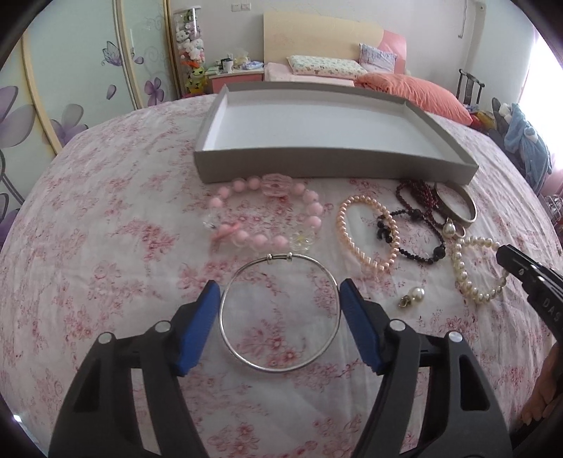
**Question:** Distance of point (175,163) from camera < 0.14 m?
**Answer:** No.

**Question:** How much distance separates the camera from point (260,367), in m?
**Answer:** 0.100

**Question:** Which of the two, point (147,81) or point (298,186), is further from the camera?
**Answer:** point (147,81)

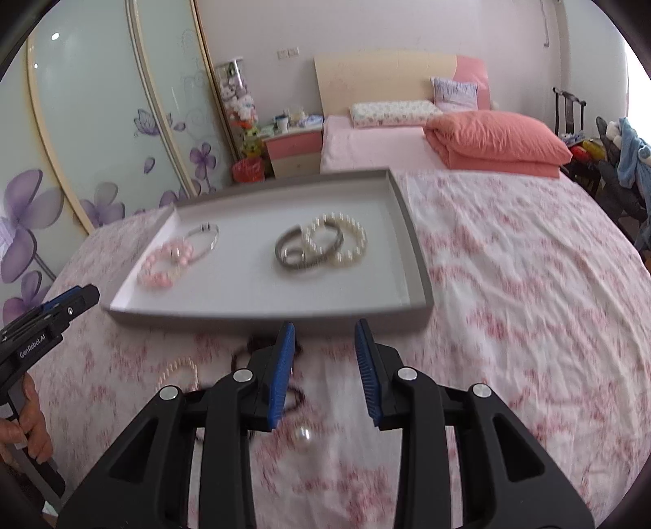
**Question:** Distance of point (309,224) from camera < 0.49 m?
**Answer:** Yes.

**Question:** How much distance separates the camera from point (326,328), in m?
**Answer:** 0.162

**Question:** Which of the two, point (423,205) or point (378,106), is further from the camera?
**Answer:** point (378,106)

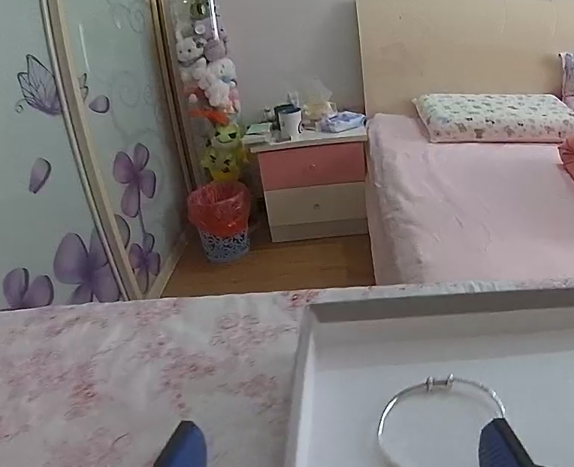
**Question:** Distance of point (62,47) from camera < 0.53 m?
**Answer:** No.

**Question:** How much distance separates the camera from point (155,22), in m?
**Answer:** 1.919

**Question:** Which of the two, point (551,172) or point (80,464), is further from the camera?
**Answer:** point (551,172)

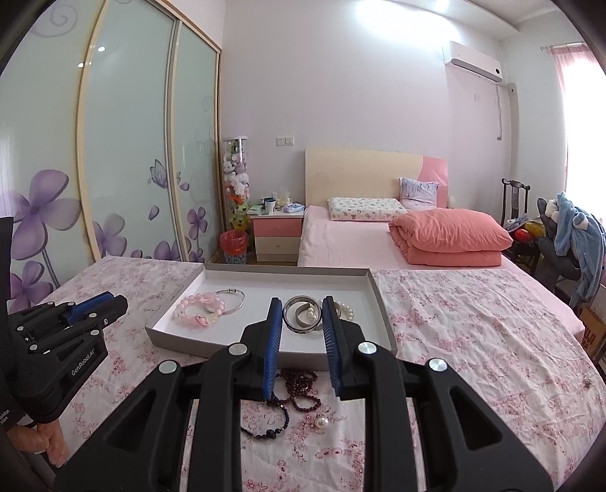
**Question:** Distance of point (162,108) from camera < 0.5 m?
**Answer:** No.

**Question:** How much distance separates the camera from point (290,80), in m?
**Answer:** 1.873

